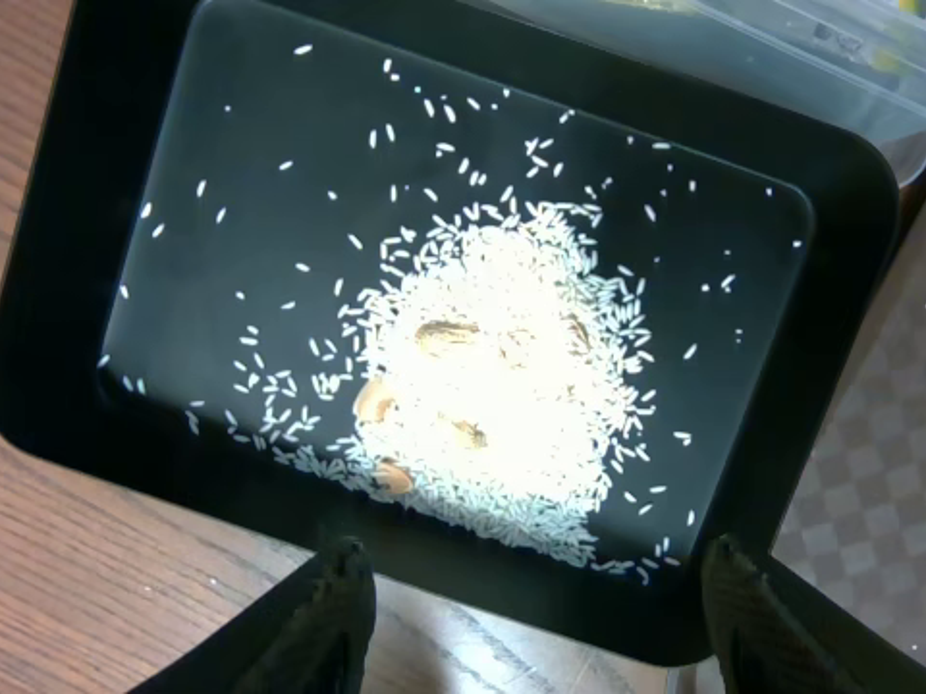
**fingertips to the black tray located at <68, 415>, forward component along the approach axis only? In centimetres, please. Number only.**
12

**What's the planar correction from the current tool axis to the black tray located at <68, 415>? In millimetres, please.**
left: 172, down: 51

